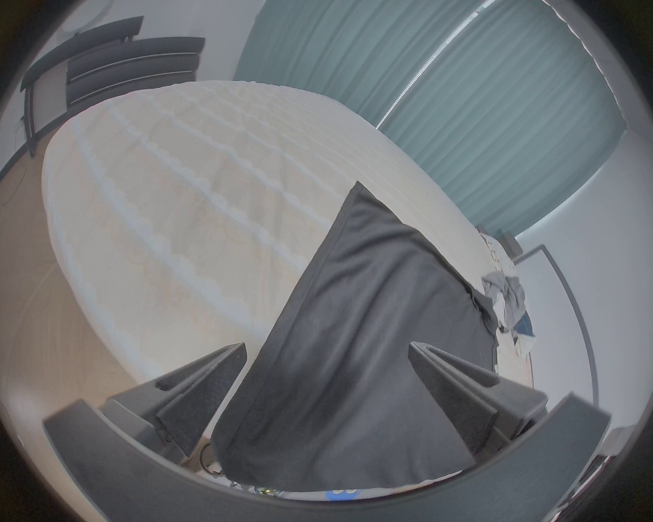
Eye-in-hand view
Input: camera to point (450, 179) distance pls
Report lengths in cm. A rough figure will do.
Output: about 125 centimetres
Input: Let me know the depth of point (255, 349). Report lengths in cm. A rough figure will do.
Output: about 12 centimetres
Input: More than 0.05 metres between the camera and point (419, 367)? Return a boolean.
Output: true
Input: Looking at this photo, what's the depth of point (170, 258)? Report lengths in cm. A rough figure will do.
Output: about 12 centimetres
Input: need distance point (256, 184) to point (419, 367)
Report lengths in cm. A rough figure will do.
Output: about 24 centimetres
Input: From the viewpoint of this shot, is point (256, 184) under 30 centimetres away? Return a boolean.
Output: true
